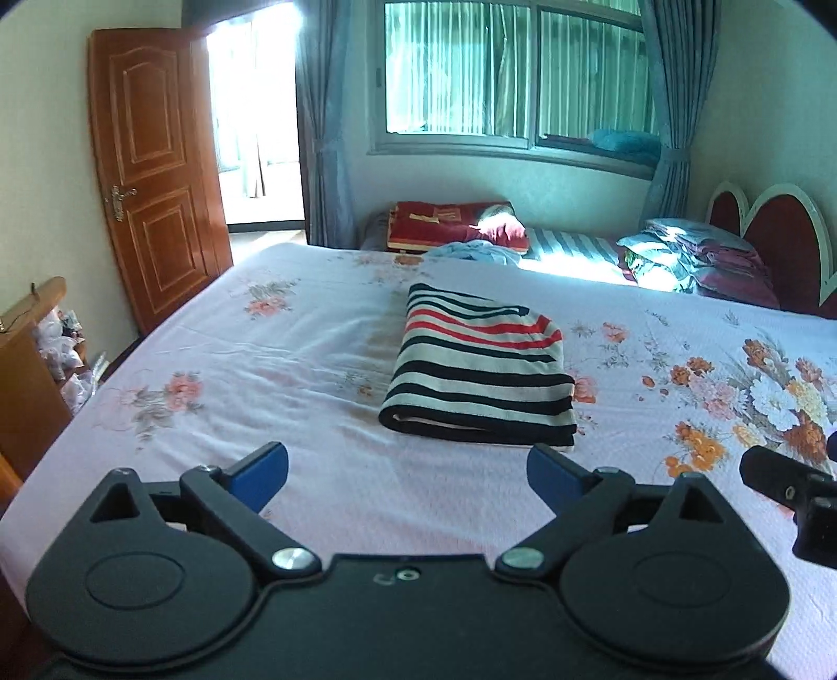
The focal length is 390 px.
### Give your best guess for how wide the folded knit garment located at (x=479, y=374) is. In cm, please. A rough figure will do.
Approx. 21 centimeters

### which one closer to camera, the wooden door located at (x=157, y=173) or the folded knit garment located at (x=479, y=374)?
The folded knit garment

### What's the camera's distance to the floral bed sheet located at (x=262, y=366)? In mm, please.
Approx. 513 millimeters

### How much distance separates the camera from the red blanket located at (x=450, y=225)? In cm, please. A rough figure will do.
Approx. 170 centimeters

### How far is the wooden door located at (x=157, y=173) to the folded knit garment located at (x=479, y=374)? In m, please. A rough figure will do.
Approx. 2.27 meters

